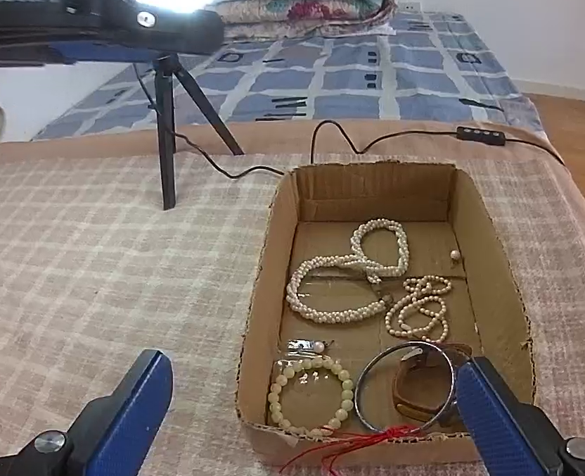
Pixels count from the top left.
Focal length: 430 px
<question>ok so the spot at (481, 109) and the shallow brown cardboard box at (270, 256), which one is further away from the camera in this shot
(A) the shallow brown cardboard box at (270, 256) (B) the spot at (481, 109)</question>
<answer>(B) the spot at (481, 109)</answer>
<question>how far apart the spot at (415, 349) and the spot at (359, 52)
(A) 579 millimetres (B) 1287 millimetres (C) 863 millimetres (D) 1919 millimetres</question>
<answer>(C) 863 millimetres</answer>
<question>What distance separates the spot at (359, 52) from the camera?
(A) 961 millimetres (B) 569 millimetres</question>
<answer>(A) 961 millimetres</answer>
